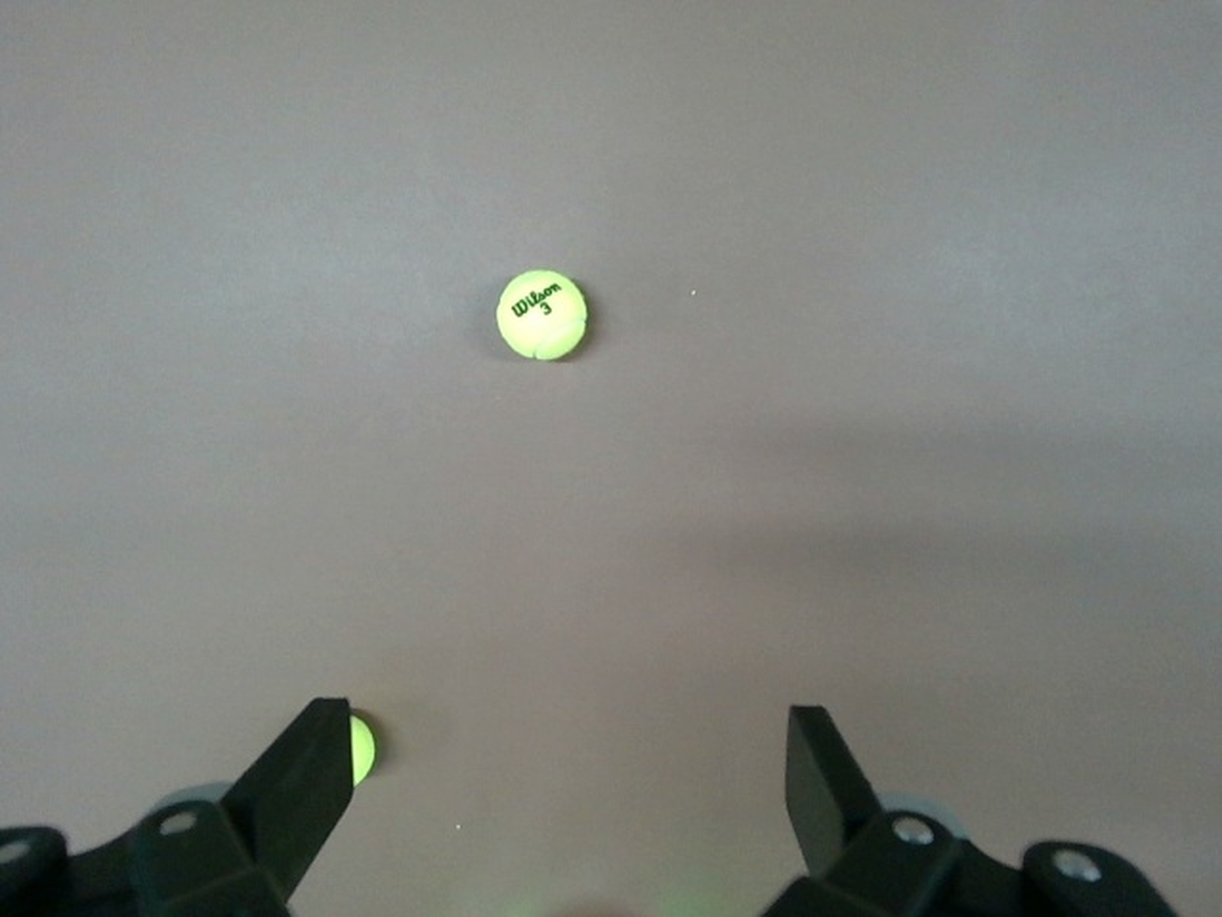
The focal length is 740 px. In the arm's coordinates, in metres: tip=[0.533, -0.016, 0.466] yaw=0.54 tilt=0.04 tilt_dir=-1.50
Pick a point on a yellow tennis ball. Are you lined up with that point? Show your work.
Yellow tennis ball: pixel (541, 314)
Where the gripper would land: (616, 469)
Offset right in the picture ≈ -0.052 m
Offset up in the picture ≈ 0.126 m
Picture right, in the arm's axes = (cos(yaw), sin(yaw)) = (cos(0.54), sin(0.54)) = (0.858, 0.514)
Picture up, in the arm's axes = (-sin(yaw), cos(yaw)) = (-0.514, 0.858)
Move = offset right × picture right + offset up × picture up = -0.052 × (0.858, 0.514) + 0.126 × (-0.514, 0.858) = (-0.109, 0.081) m
New position = tip + move = (0.533, -0.016) + (-0.109, 0.081) = (0.424, 0.065) m
Distance to move = √((-0.109)² + 0.081²) = 0.136 m
Lined up (within 0.02 m)? 0.136 ≥ 0.02, so no
